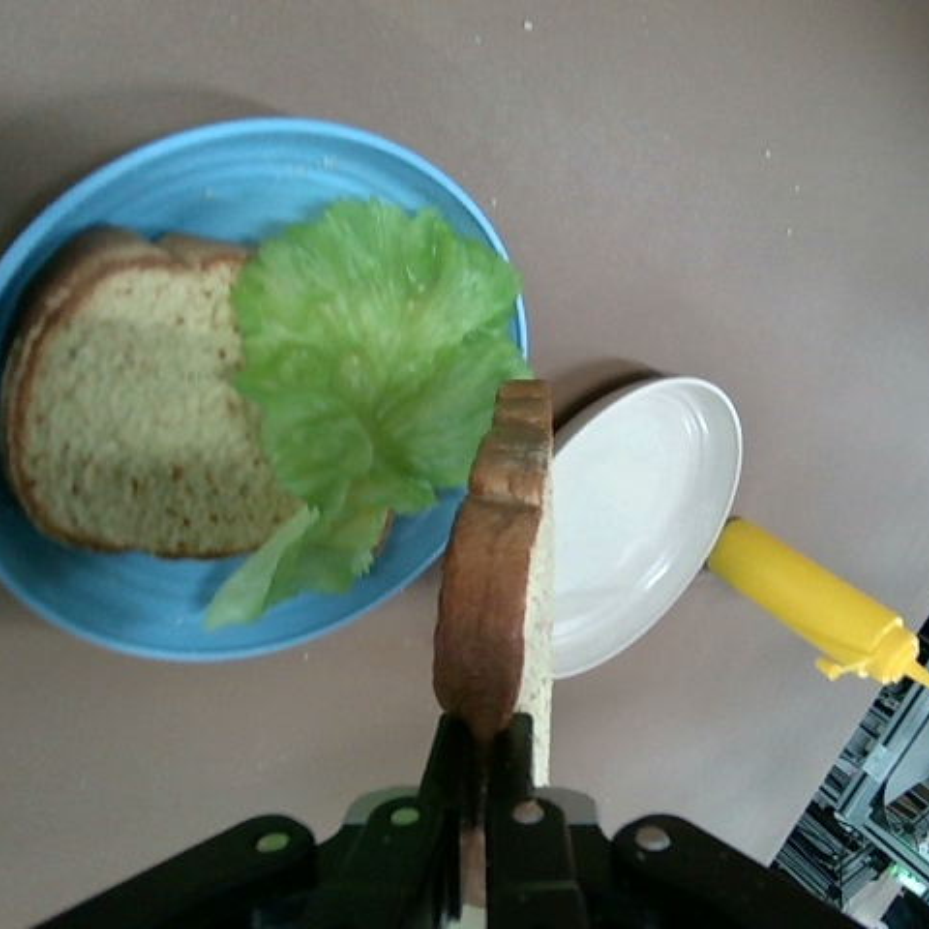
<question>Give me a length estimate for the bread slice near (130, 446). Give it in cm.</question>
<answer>about 11.0 centimeters</answer>
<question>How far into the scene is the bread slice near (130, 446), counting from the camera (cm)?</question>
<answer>about 23.4 centimeters</answer>
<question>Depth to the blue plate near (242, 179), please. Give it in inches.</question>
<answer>about 9.2 inches</answer>
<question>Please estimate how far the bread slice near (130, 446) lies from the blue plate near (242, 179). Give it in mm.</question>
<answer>about 91 millimeters</answer>
